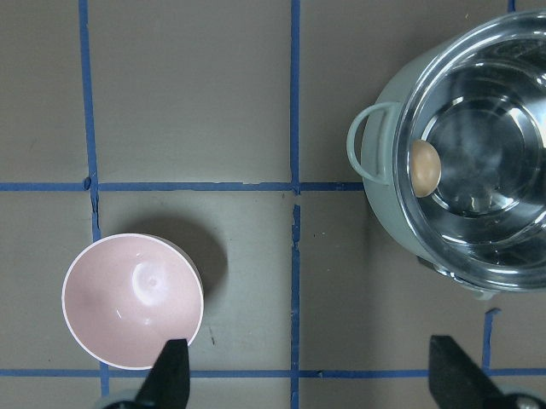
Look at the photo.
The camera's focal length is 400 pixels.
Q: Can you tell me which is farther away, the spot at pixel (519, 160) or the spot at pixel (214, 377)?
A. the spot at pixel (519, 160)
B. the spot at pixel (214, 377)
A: B
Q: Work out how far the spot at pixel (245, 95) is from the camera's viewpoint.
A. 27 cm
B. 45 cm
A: B
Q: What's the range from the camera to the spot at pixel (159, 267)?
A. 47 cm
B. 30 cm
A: A
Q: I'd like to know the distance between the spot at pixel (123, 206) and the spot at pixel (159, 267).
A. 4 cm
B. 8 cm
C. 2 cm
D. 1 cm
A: B
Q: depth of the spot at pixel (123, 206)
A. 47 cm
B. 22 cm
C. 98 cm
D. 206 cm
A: A
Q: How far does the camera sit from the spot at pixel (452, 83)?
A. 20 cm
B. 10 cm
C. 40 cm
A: C
